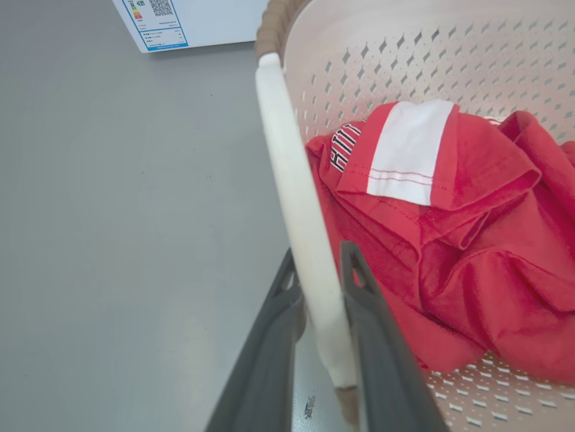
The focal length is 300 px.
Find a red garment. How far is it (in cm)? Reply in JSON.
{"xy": [498, 272], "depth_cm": 16.0}
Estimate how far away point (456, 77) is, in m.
0.211
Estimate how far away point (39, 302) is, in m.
0.211
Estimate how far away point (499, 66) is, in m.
0.207
